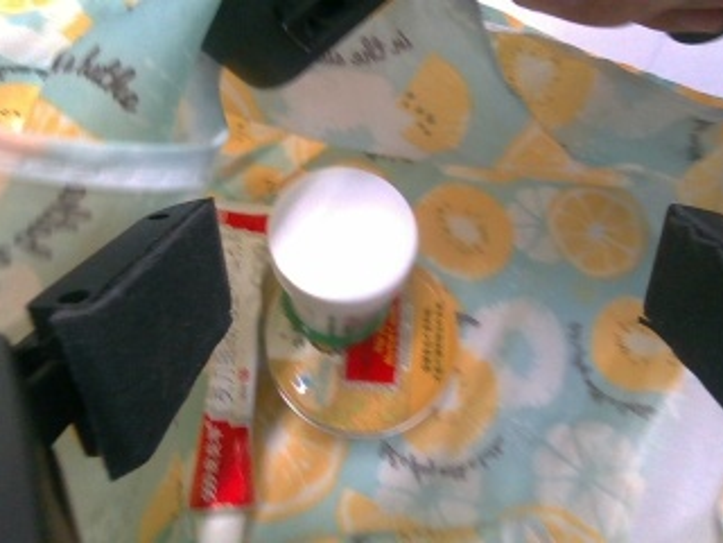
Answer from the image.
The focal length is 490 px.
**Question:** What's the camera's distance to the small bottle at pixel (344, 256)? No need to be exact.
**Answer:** 130mm

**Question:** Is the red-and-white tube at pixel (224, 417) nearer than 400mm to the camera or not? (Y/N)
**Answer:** Y

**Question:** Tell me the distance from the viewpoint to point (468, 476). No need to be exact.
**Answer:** 182mm

